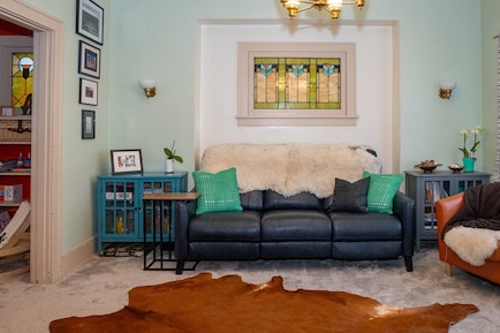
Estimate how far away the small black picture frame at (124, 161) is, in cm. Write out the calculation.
Edges: (110, 161), (142, 161)
Actual size ~ 35.7 cm
Size in pixels = 142 - 110 = 32 px
Focal length ~ 390 px
Depth = focal length * actual size / size in pixels = 390 * 35.7 / 32 = 435.1 cm
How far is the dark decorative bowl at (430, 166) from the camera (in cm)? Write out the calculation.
Edges: (415, 165), (441, 165)
Actual size ~ 29.1 cm
Size in pixels = 441 - 415 = 26 px
Depth = focal length * actual size / size in pixels = 390 * 29.1 / 26 = 436.5 cm
